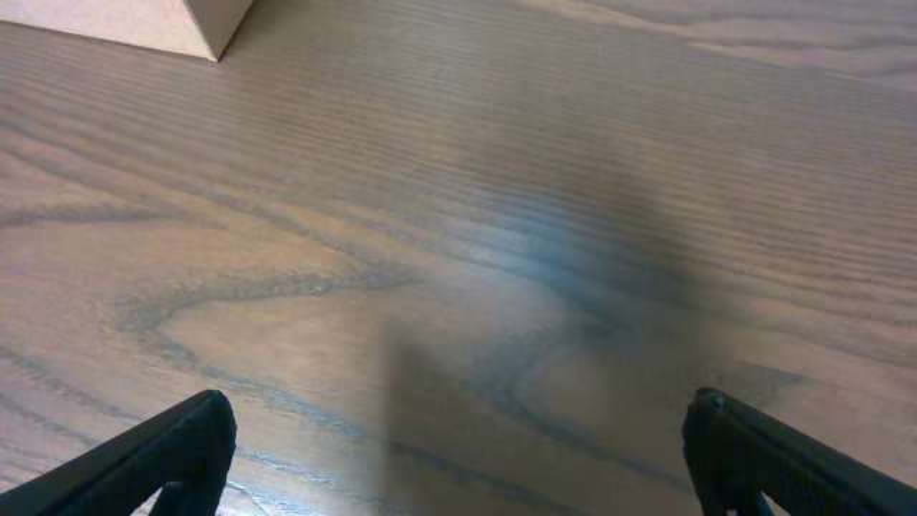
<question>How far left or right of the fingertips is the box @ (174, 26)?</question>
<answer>13.6 cm left</answer>
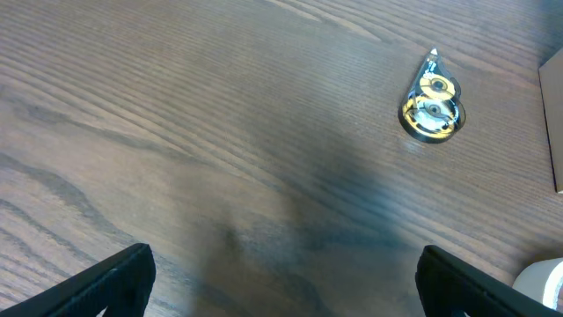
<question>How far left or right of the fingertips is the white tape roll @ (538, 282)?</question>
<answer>14.1 cm right</answer>
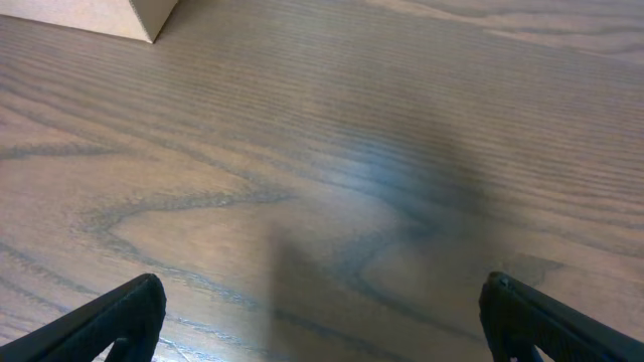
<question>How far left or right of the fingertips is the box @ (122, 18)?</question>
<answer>13.6 cm left</answer>
